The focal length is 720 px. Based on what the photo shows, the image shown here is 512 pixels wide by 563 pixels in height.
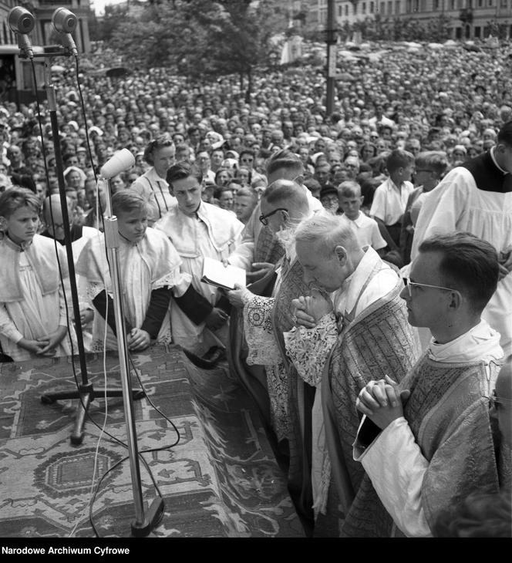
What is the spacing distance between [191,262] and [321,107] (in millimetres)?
20277

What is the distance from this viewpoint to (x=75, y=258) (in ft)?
16.5

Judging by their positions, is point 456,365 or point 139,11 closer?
point 456,365

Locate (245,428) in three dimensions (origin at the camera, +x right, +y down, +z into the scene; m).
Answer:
(-0.06, 0.87, 4.23)

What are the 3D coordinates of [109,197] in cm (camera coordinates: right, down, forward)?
(-52, -30, 255)

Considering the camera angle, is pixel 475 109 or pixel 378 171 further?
pixel 475 109

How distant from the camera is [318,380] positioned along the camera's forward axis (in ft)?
10.6

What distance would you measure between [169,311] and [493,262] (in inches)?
113

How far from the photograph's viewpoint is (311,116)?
65.3ft

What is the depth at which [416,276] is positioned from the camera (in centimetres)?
236

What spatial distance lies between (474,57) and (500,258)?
142ft

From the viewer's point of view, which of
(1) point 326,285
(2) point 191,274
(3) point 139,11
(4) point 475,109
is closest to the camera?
(1) point 326,285

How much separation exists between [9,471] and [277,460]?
162 centimetres

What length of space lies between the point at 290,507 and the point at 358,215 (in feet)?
11.1

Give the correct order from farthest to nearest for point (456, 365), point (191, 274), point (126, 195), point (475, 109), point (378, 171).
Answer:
point (475, 109)
point (378, 171)
point (191, 274)
point (126, 195)
point (456, 365)

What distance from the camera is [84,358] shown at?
3662 millimetres

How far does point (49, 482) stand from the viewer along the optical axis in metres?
3.21

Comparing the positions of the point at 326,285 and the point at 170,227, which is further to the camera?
the point at 170,227

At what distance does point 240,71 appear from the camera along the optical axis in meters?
28.0

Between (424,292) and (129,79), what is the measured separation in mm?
33150

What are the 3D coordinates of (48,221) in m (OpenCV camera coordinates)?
(-1.62, -0.47, 5.58)

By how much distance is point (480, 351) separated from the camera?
7.48 ft

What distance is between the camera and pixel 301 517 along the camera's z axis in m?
3.70
